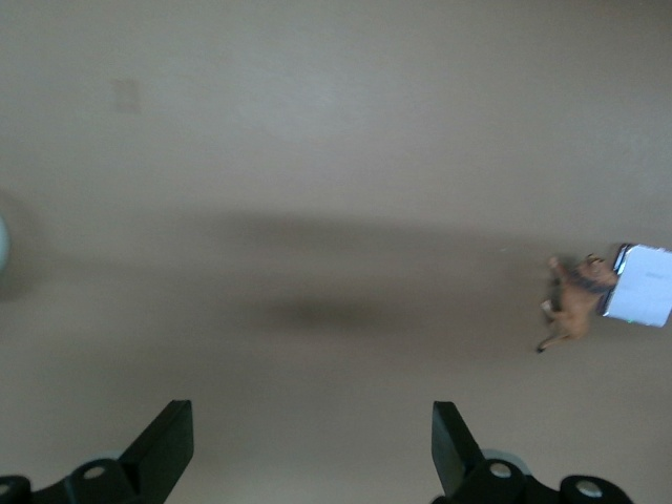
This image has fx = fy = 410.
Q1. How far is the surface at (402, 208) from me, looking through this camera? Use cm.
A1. Roughly 41.6 cm.

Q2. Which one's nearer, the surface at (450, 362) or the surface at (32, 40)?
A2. The surface at (32, 40).

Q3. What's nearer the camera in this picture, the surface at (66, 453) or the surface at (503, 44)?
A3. The surface at (503, 44).

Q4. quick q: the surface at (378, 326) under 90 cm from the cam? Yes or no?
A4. Yes.

